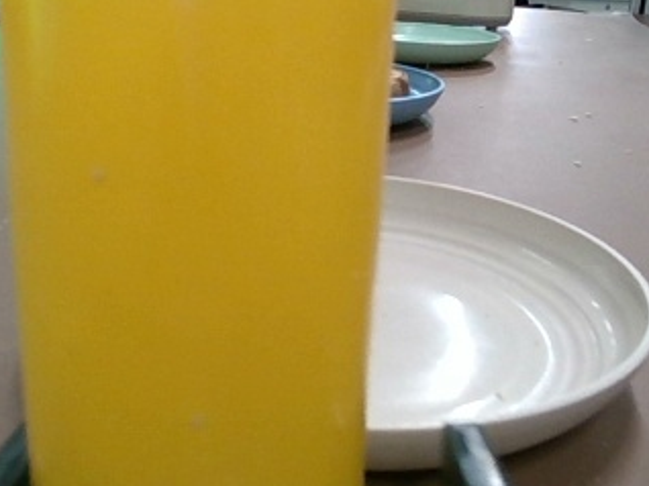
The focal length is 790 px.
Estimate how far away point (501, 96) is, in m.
0.710
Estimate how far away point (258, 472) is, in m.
0.090
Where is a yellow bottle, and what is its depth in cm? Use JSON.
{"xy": [198, 21], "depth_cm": 7.3}
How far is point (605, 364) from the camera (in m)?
0.232
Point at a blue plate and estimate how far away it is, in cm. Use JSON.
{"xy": [409, 107], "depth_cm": 55.6}
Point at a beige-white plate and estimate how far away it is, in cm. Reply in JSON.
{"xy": [517, 321], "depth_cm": 27.5}
